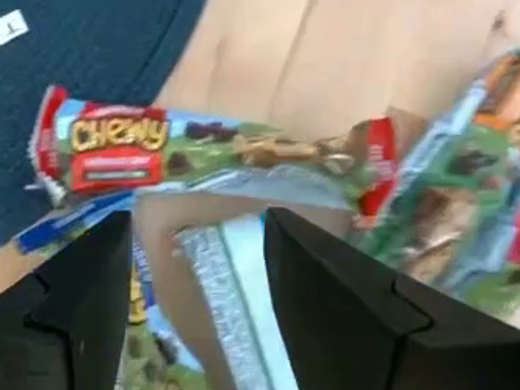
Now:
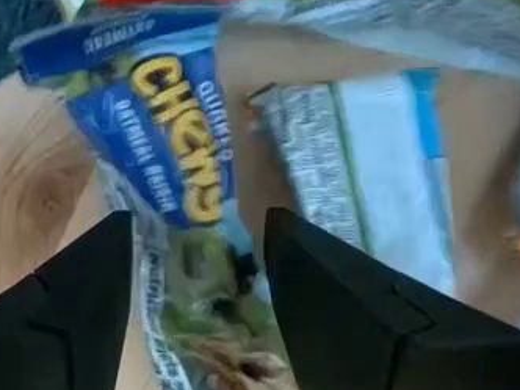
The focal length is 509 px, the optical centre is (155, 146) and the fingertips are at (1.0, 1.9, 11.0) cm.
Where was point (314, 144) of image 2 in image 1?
[211, 263]
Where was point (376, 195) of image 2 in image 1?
[252, 292]
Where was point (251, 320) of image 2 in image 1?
[177, 380]
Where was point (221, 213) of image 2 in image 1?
[146, 316]
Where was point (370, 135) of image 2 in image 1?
[244, 255]
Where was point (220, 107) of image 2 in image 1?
[139, 249]
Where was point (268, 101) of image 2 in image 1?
[183, 237]
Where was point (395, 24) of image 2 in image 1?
[250, 186]
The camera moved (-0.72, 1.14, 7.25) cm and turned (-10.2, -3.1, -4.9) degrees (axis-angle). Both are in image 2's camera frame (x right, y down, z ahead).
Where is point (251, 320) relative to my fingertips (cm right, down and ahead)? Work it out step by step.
In image 1: (177, 380)
Lens distortion: small
Without the rotation = (177, 380) rotated by (10.2, 3.1, 4.9) degrees = (187, 280)
Disparity in x = 187 - 251 = -64 px
Pixels from centre = 187 - 155 = 32 px
Depth = (focal length * move right - pixels from centre * move ahead) / disparity = (509 * (-0.72) - 32 * 7.25) / (-64) = (-366.48 - 232) / (-64) = -598.48 / (-64) = 9.4 cm
Right of the camera = (x - centre x) * depth / focal length = (251 - 155) * 9.4 / 509 = 1.8 cm
Down from the camera = (y - centre y) * depth / focal length = (320 - 146) * 9.4 / 509 = 3.2 cm
From the fingertips = (right, down, depth) - fingertips = (1.8, 3.2, 9.4) - (1.0, 1.9, 11.0) = (0.8, 1.3, -1.6) cm
Between the fingers? yes
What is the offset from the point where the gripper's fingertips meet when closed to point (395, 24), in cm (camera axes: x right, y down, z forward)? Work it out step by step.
In image 1: (250, 186)
Lens distortion: small
Without the rotation = (250, 186) rotated by (10.2, 3.1, 4.9) degrees = (279, 104)
Disparity in x = 279 - 395 = -116 px
Pixels from centre = 279 - 155 = 124 px
Depth = (focal length * move right - pixels from centre * move ahead) / disparity = (509 * (-0.72) - 124 * 7.25) / (-116) = (-366.48 - 899) / (-116) = -1265.48 / (-116) = 10.9 cm
Right of the camera = (x - centre x) * depth / focal length = (395 - 155) * 10.9 / 509 = 5.1 cm
Down from the camera = (y - centre y) * depth / focal length = (24 - 146) * 10.9 / 509 = -2.6 cm
From the fingertips = (right, down, depth) - fingertips = (5.1, -2.6, 10.9) - (1.0, 1.9, 11.0) = (4.1, -4.5, -0.1) cm
Between the fingers? no
